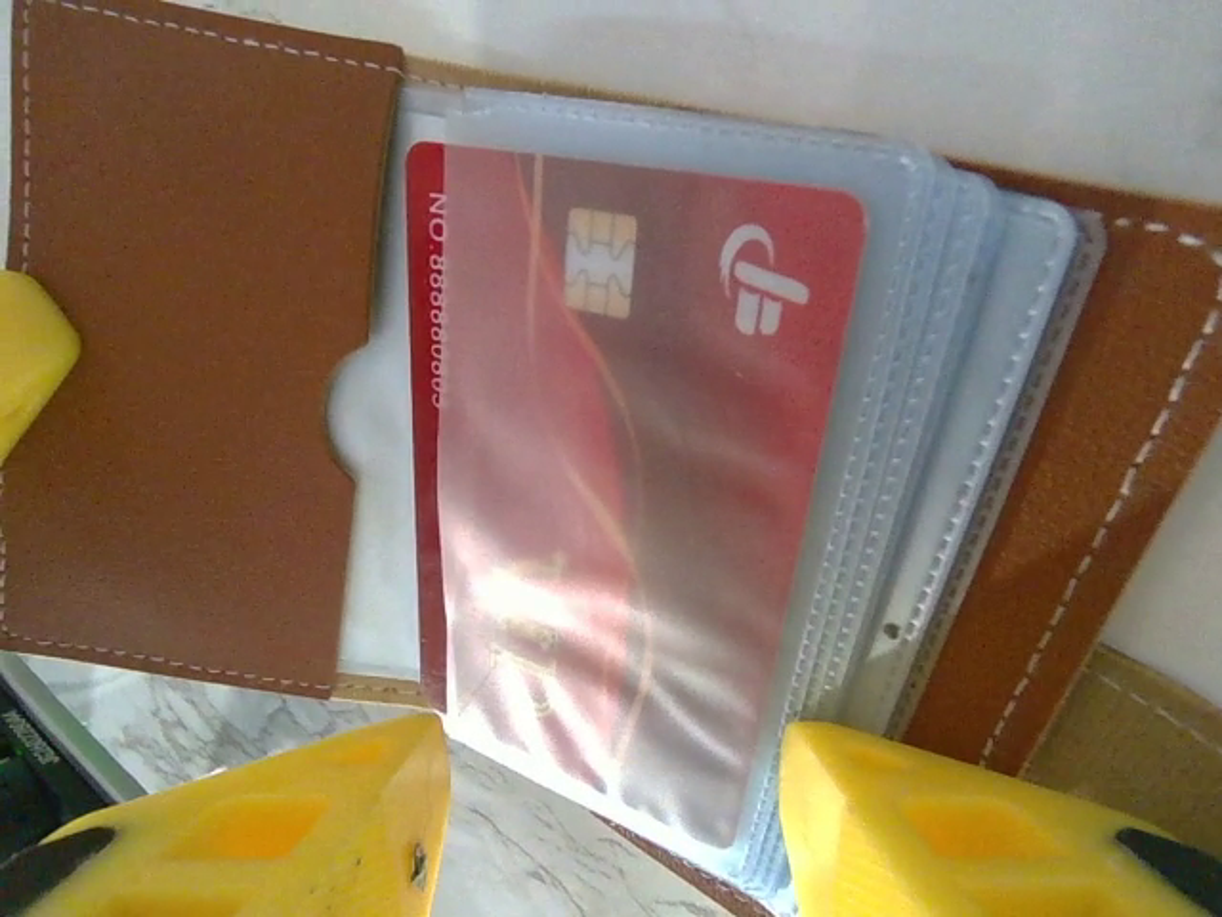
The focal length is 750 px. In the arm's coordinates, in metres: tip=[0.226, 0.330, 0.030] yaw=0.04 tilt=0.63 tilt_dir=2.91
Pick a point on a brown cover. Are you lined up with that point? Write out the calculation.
Brown cover: at (201, 151)
Where the gripper would land, going straight down: (642, 731)
Error right in the image ≈ -0.067 m
Error up in the image ≈ 0.074 m
Image right, in the arm's axes = (cos(yaw), sin(yaw)) = (cos(0.04), sin(0.04)) = (0.999, 0.040)
Image up, in the arm's axes = (-sin(yaw), cos(yaw)) = (-0.040, 0.999)
Move = error right × image right + error up × image up = -0.067 × (0.999, 0.040) + 0.074 × (-0.040, 0.999) = (-0.070, 0.071) m
Target = tip + move = (0.226, 0.330) + (-0.070, 0.071) = (0.156, 0.401) m
Distance to move = √((-0.070)² + 0.071²) = 0.100 m
Lined up (within 0.02 m)? 0.100 ≥ 0.02, so no
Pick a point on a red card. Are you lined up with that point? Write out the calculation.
Red card: at (642, 323)
Where the gripper would land, going straight down: (642, 731)
Error right in the image ≈ 0.002 m
Error up in the image ≈ 0.053 m
Image right, in the arm's axes = (cos(yaw), sin(yaw)) = (cos(0.04), sin(0.04)) = (0.999, 0.040)
Image up, in the arm's axes = (-sin(yaw), cos(yaw)) = (-0.040, 0.999)
Move = error right × image right + error up × image up = 0.002 × (0.999, 0.040) + 0.053 × (-0.040, 0.999) = (0.000, 0.053) m
Target = tip + move = (0.226, 0.330) + (0.000, 0.053) = (0.226, 0.383) m
Distance to move = √(0.000² + 0.053²) = 0.053 m
Lined up (within 0.02 m)? 0.053 ≥ 0.02, so no
